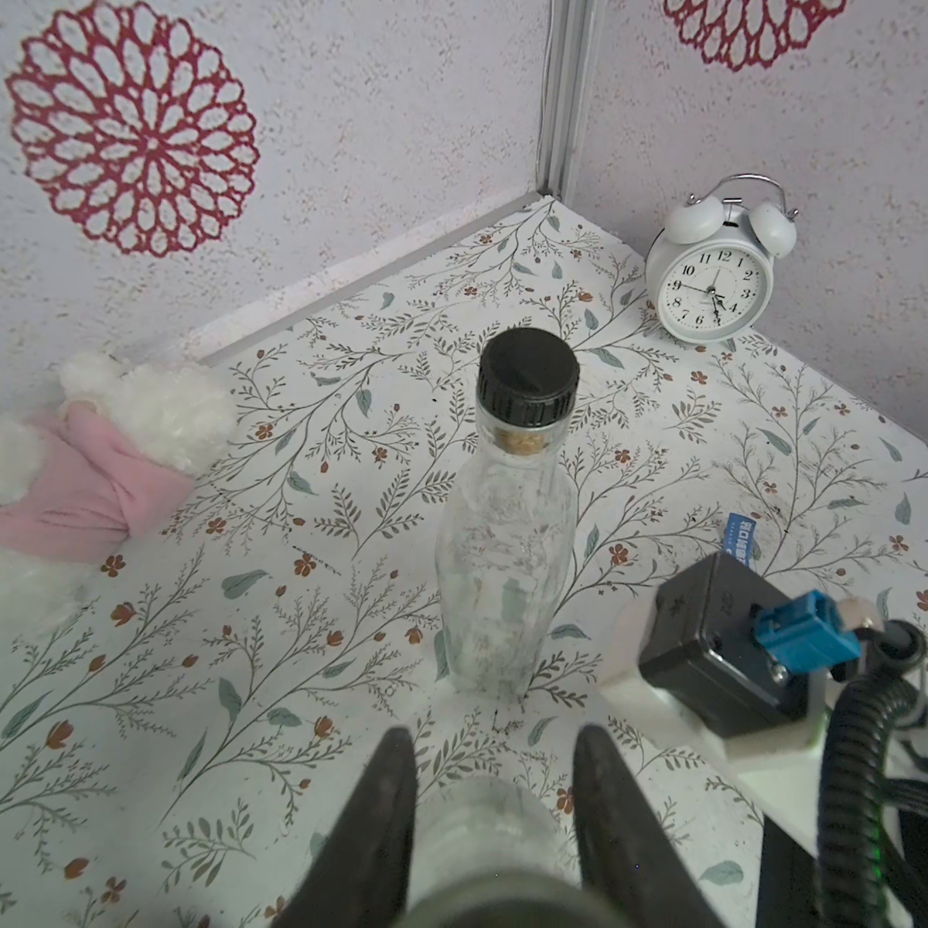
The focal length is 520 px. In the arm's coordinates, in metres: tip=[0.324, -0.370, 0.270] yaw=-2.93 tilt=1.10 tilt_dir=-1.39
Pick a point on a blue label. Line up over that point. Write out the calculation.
Blue label: pixel (742, 527)
Spot straight below the gripper: (481, 825)
Gap right in the image ≈ 0.207 m
Gap up in the image ≈ 0.186 m
Image right, in the arm's axes = (cos(yaw), sin(yaw)) = (cos(-2.93), sin(-2.93)) = (-0.978, -0.210)
Image up, in the arm's axes = (-sin(yaw), cos(yaw)) = (0.210, -0.978)
Move = gap right * image right + gap up * image up = 0.207 * (-0.978, -0.210) + 0.186 * (0.210, -0.978) = (-0.163, -0.225) m
Goal = tip + move = (0.324, -0.370) + (-0.163, -0.225) = (0.161, -0.595) m
Distance to move = sqrt((-0.163)^2 + (-0.225)^2) = 0.278 m
Lined up before the move (within 0.02 m)? 0.278 >= 0.02, so no
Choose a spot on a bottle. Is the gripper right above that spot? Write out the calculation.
Bottle: pixel (505, 539)
Spot straight below the gripper: (481, 825)
Gap right in the image ≈ 0.004 m
Gap up in the image ≈ 0.075 m
Image right, in the arm's axes = (cos(yaw), sin(yaw)) = (cos(-2.93), sin(-2.93)) = (-0.978, -0.210)
Image up, in the arm's axes = (-sin(yaw), cos(yaw)) = (0.210, -0.978)
Move = gap right * image right + gap up * image up = 0.004 * (-0.978, -0.210) + 0.075 * (0.210, -0.978) = (0.012, -0.074) m
Goal = tip + move = (0.324, -0.370) + (0.012, -0.074) = (0.336, -0.444) m
Distance to move = sqrt(0.012^2 + (-0.074)^2) = 0.075 m
Lined up (within 0.02 m)? 0.075 >= 0.02, so no
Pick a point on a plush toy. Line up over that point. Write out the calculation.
Plush toy: pixel (21, 500)
Spot straight below the gripper: (481, 825)
Gap right in the image ≈ -0.258 m
Gap up in the image ≈ 0.136 m
Image right, in the arm's axes = (cos(yaw), sin(yaw)) = (cos(-2.93), sin(-2.93)) = (-0.978, -0.210)
Image up, in the arm's axes = (-sin(yaw), cos(yaw)) = (0.210, -0.978)
Move = gap right * image right + gap up * image up = -0.258 * (-0.978, -0.210) + 0.136 * (0.210, -0.978) = (0.281, -0.079) m
Goal = tip + move = (0.324, -0.370) + (0.281, -0.079) = (0.605, -0.449) m
Distance to move = sqrt(0.281^2 + (-0.079)^2) = 0.292 m
Lined up before the move (within 0.02 m)? 0.292 >= 0.02, so no
